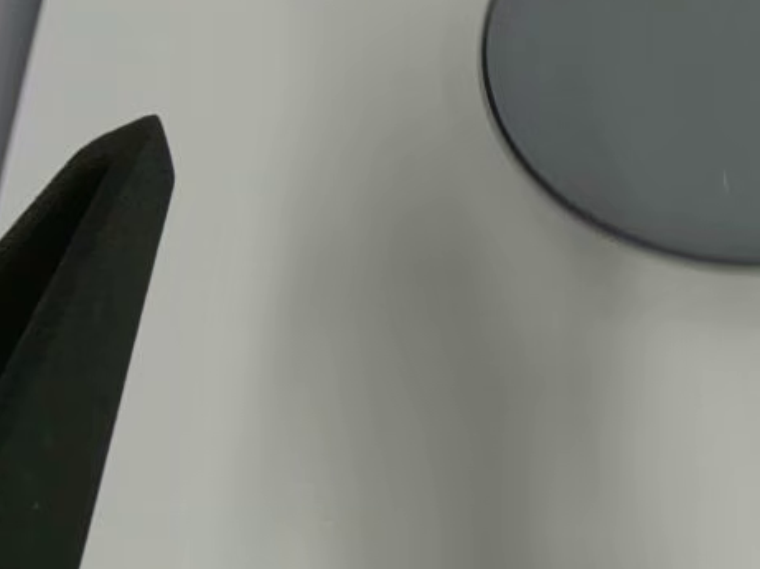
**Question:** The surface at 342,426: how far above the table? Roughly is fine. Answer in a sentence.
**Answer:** It's 0 millimetres up.

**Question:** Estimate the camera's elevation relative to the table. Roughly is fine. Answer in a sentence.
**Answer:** It's 376 millimetres up.

